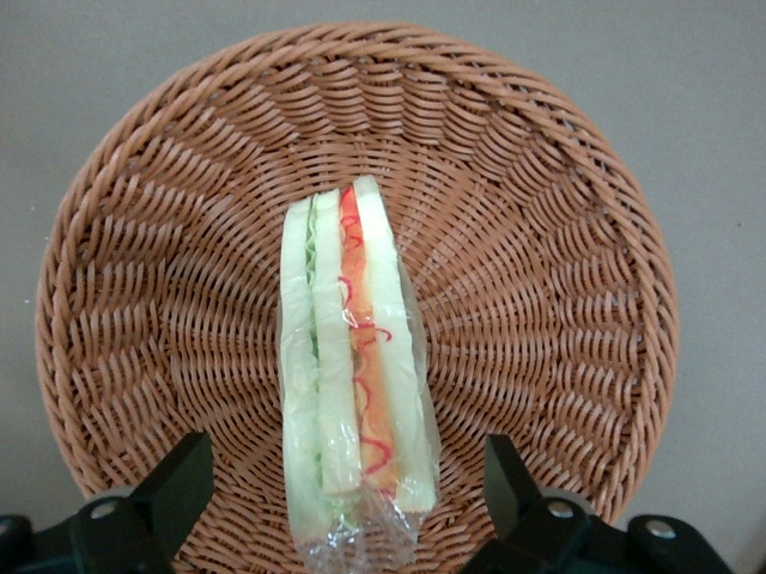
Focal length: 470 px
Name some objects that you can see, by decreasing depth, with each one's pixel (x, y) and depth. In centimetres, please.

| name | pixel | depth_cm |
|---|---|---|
| brown wicker basket | [539, 267] | 24.7 |
| wrapped sandwich | [362, 446] | 14.8 |

